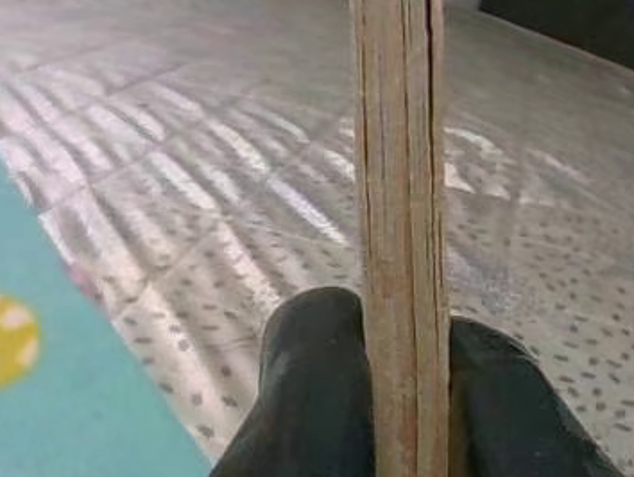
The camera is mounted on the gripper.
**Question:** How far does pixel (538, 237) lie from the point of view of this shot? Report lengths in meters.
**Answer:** 0.554m.

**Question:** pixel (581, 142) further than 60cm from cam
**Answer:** Yes.

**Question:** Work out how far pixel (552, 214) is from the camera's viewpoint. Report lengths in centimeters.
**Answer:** 60.6cm.

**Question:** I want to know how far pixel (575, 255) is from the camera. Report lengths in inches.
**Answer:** 21.0in.

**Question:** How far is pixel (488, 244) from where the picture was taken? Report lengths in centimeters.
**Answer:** 52.2cm.

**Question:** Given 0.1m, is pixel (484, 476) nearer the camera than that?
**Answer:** Yes.

